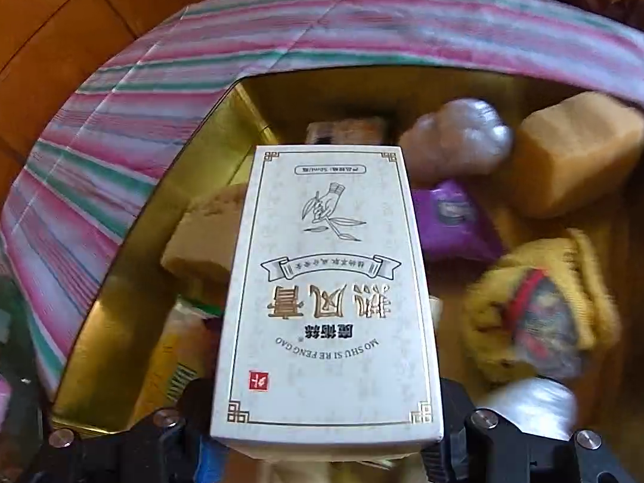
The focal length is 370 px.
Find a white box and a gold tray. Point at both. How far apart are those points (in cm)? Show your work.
White box: at (326, 370), depth ≈ 7.8 cm
Gold tray: at (98, 392), depth ≈ 19.1 cm
Offset across the image ≈ 15.9 cm
Depth offset = 19.1 − 7.8 = 11.3 cm
Distance = √(offset across the image² + depth offset²) = √(15.9² + 11.3²) = 19.5 cm
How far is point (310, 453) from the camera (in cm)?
7.9
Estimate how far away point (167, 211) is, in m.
0.223
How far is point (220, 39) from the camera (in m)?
0.407
